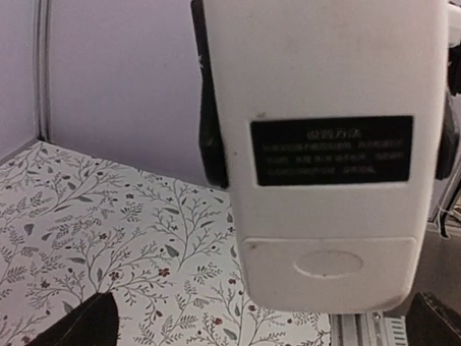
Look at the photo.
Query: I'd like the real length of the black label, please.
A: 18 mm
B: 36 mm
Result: B
